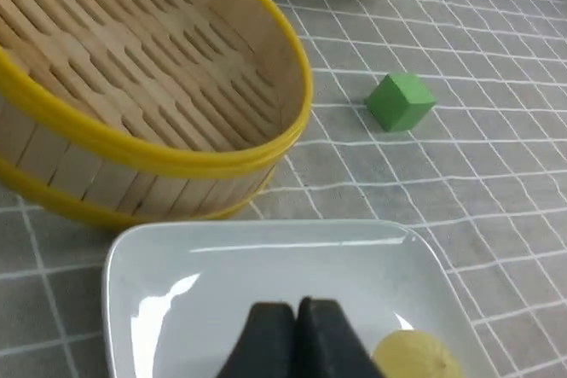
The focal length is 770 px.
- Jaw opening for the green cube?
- 1.8 inches
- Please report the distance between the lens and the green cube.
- 23.5 inches
